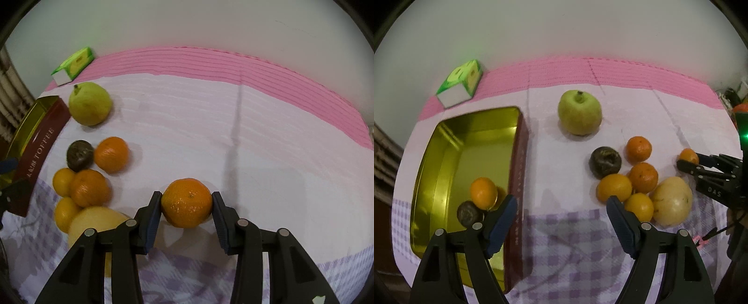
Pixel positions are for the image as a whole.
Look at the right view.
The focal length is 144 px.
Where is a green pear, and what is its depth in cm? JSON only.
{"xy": [579, 113], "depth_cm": 17.2}
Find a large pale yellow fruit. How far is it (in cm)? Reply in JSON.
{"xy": [672, 200], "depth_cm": 12.3}
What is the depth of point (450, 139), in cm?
21.8
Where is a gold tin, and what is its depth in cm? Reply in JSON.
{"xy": [444, 150], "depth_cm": 20.7}
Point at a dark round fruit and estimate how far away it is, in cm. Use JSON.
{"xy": [605, 162], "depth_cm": 17.0}
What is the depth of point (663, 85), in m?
0.294
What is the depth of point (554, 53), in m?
0.325
